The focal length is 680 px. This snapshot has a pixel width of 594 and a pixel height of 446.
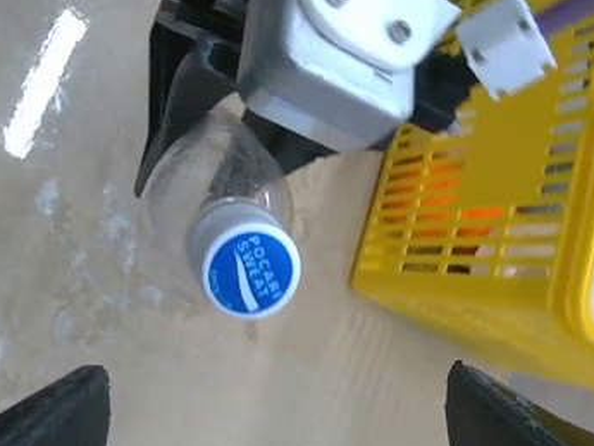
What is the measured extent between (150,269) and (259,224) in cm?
31.7

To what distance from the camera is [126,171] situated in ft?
1.586

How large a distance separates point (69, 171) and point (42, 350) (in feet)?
0.396

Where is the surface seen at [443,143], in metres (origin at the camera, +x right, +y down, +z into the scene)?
(0.123, -0.065, 0.583)

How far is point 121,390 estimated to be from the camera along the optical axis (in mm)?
467

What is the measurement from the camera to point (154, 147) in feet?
0.969

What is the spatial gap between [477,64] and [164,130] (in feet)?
0.448

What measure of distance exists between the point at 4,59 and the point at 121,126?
0.086 m

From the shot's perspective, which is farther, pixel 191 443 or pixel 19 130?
pixel 191 443

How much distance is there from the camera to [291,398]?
0.564 meters

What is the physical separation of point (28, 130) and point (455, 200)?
31.8 centimetres

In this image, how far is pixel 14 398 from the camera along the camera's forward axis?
0.420 metres

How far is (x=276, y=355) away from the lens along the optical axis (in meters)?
0.557

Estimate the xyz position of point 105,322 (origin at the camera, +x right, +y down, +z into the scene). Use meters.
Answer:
(-0.133, 0.069, 0.464)

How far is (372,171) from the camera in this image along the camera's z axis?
643 millimetres

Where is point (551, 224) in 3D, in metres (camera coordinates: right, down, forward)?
(0.172, 0.002, 0.463)

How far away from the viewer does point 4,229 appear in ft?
1.398

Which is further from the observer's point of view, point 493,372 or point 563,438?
point 493,372

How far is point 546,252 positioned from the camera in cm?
45.1

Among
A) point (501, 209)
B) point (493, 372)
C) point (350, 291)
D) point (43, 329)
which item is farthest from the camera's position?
point (493, 372)

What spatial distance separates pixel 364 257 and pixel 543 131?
0.185m

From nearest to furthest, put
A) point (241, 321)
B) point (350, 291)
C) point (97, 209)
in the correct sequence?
point (97, 209) < point (241, 321) < point (350, 291)

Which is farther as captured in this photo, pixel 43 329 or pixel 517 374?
pixel 517 374
